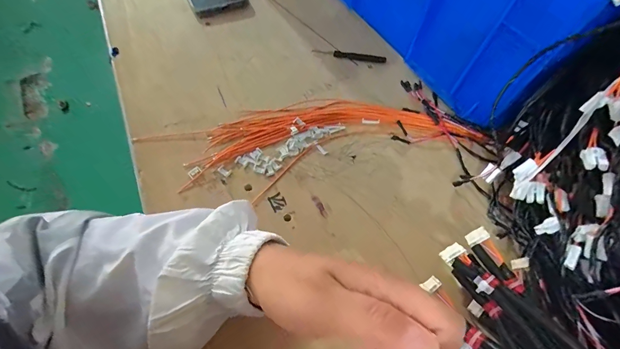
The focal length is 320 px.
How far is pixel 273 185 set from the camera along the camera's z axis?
13.11 inches

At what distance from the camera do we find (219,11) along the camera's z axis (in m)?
0.436

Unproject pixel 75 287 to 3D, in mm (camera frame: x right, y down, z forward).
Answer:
(-165, 80, 225)

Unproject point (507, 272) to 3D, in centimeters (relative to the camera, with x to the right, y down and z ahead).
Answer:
(16.0, 7.9, 25.9)

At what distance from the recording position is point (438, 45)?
0.382 m

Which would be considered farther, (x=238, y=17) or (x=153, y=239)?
(x=238, y=17)

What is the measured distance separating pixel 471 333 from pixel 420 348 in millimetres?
129

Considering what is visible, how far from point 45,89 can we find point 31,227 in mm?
1425

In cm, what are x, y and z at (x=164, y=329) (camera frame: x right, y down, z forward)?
(-9.2, 9.8, 20.2)

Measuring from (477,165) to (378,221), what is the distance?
0.449 feet

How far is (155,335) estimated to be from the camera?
0.203 metres

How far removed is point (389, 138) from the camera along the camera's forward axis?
1.202 ft

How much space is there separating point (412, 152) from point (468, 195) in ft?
0.244

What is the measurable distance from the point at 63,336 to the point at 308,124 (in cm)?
28.2

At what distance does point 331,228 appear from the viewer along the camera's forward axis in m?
0.319

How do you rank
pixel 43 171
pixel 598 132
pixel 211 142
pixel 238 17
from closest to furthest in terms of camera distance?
pixel 598 132 → pixel 211 142 → pixel 238 17 → pixel 43 171

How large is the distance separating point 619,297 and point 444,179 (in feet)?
0.536

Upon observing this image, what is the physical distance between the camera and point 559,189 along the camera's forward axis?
280mm

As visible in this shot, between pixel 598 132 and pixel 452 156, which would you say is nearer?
pixel 598 132

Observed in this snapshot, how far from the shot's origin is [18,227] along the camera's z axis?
0.777 feet

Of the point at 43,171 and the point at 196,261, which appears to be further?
the point at 43,171

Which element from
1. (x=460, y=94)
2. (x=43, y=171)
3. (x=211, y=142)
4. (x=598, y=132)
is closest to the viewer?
(x=598, y=132)

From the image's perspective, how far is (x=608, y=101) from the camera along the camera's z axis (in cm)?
23.9
